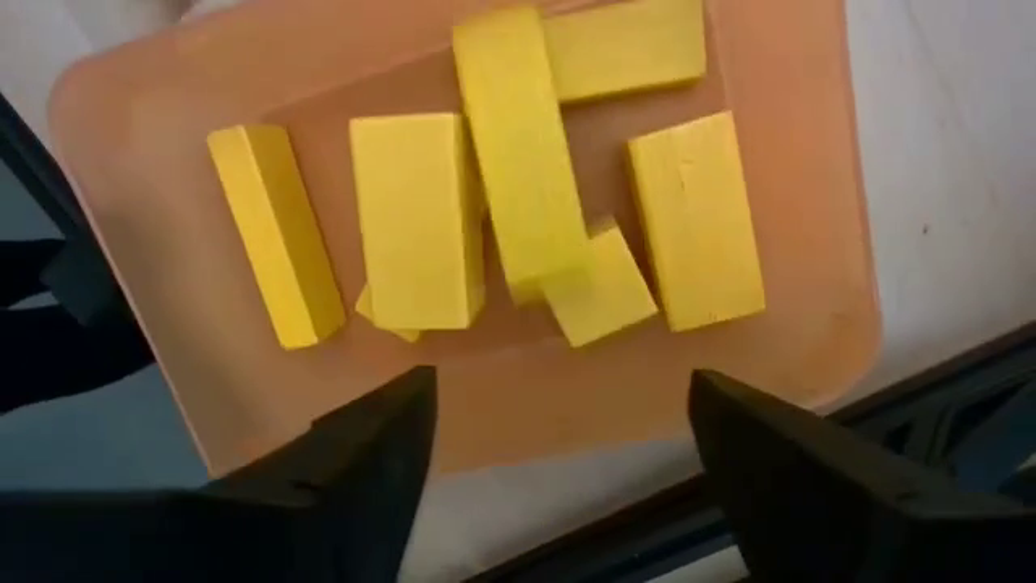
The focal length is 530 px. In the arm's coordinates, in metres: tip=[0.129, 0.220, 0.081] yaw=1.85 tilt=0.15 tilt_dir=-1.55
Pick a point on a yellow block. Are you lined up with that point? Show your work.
Yellow block: at (250, 148)
Going straight down, the gripper lands at: (580, 306)
Gap right in the image ≈ -0.109 m
Gap up in the image ≈ 0.044 m
Image right, in the arm's axes = (cos(yaw), sin(yaw)) = (cos(1.85), sin(1.85)) = (-0.276, 0.961)
Image up, in the arm's axes = (-sin(yaw), cos(yaw)) = (-0.961, -0.276)
Move = gap right · image right + gap up · image up = -0.109 · (-0.276, 0.961) + 0.044 · (-0.961, -0.276) = (-0.012, -0.117) m
Goal = tip + move = (0.129, 0.220) + (-0.012, -0.117) = (0.117, 0.103) m
Distance to move = √((-0.012)² + (-0.117)²) = 0.118 m
Lined up (within 0.02 m)? 0.118 ≥ 0.02, so no
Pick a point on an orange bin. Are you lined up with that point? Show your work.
Orange bin: at (303, 63)
Going straight down, the gripper lands at: (580, 306)
Gap right in the image ≈ -0.104 m
Gap up in the image ≈ 0.072 m
Image right, in the arm's axes = (cos(yaw), sin(yaw)) = (cos(1.85), sin(1.85)) = (-0.276, 0.961)
Image up, in the arm's axes = (-sin(yaw), cos(yaw)) = (-0.961, -0.276)
Move = gap right · image right + gap up · image up = -0.104 · (-0.276, 0.961) + 0.072 · (-0.961, -0.276) = (-0.040, -0.120) m
Goal = tip + move = (0.129, 0.220) + (-0.040, -0.120) = (0.089, 0.100) m
Distance to move = √((-0.040)² + (-0.120)²) = 0.126 m
Lined up (within 0.02 m)? 0.126 ≥ 0.02, so no
